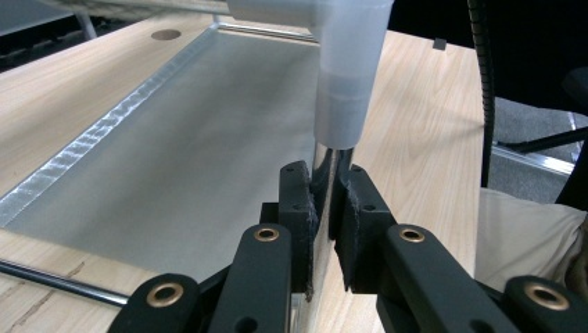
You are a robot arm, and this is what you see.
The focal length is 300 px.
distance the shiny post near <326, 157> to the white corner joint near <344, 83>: 2.1cm
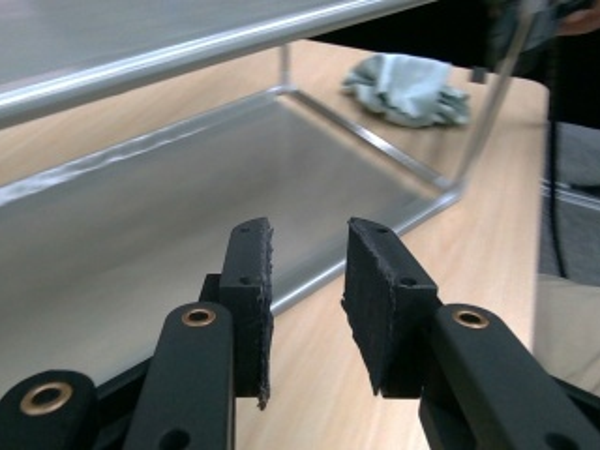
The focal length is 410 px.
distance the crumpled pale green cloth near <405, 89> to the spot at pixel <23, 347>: 45.9cm
